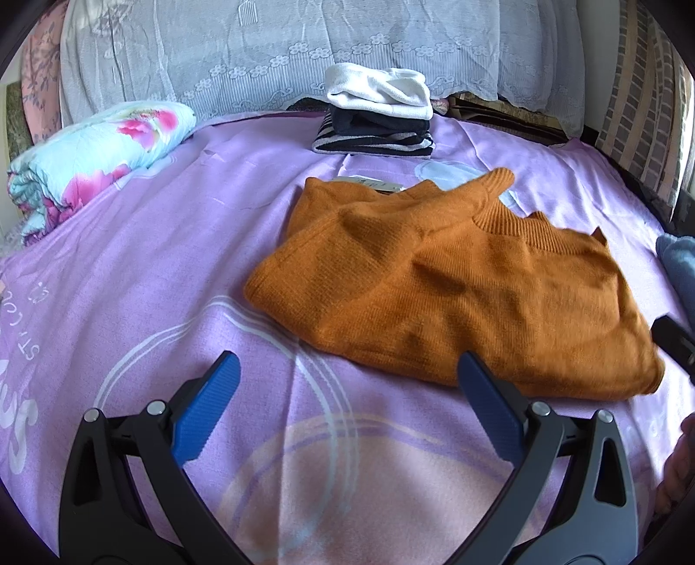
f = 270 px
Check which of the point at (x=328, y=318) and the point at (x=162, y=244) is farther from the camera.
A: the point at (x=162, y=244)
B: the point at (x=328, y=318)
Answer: A
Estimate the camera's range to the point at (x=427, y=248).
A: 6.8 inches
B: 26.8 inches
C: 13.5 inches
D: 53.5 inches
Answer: A
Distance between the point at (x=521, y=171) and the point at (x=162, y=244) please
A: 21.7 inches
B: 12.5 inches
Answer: A
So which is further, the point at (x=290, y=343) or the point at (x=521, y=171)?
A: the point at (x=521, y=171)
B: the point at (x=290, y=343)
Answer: A
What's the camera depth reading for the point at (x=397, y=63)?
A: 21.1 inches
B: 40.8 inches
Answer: A
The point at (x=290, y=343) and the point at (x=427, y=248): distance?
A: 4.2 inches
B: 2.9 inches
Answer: A
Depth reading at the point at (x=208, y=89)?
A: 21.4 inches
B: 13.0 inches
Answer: A
